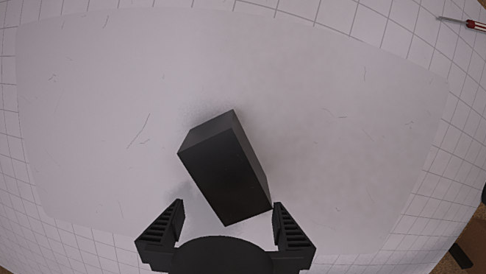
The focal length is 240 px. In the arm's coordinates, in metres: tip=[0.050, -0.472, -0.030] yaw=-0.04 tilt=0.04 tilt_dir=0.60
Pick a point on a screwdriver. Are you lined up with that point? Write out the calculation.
Screwdriver: pixel (476, 25)
Where the gripper would land: (228, 199)
Offset right in the image ~ 0.278 m
Offset up in the image ~ 0.193 m
Image right, in the arm's axes = (cos(yaw), sin(yaw)) = (cos(-0.04), sin(-0.04)) = (0.999, -0.040)
Image up, in the arm's axes = (-sin(yaw), cos(yaw)) = (0.040, 0.999)
Move = offset right * image right + offset up * image up = 0.278 * (0.999, -0.040) + 0.193 * (0.040, 0.999) = (0.285, 0.182) m
Goal = tip + move = (0.050, -0.472) + (0.285, 0.182) = (0.335, -0.290) m
Distance to move = sqrt(0.285**2 + 0.182**2) = 0.338 m
Lined up (within 0.02 m)? 0.338 >= 0.02, so no
